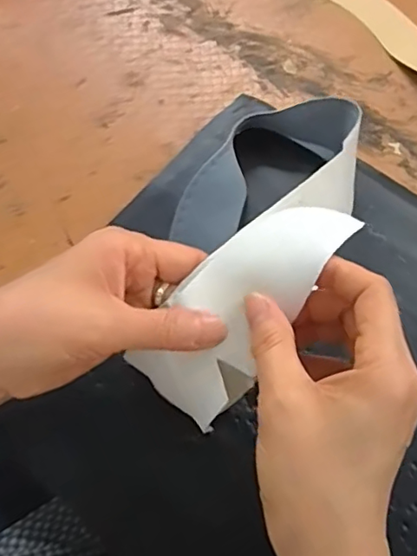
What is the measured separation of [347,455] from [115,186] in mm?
320

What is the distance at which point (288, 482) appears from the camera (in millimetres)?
227

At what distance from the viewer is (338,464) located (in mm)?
219

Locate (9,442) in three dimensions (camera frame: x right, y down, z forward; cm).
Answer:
(-15.4, 13.1, 49.4)

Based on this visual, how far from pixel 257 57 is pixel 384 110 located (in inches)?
5.06

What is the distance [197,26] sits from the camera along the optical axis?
1.720 ft

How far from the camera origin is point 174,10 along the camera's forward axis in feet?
1.759

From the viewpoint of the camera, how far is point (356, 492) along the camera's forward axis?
0.716 feet

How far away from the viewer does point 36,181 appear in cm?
48.6

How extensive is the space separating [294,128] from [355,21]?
0.178 metres

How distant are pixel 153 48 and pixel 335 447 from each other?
16.75 inches

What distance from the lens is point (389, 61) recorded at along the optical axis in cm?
47.5

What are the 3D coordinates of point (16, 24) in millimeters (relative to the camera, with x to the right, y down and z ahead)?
(-175, -242, 554)

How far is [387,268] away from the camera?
0.388m

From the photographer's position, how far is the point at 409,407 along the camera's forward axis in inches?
8.95

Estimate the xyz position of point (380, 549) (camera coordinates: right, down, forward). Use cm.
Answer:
(7.1, 11.0, 22.5)
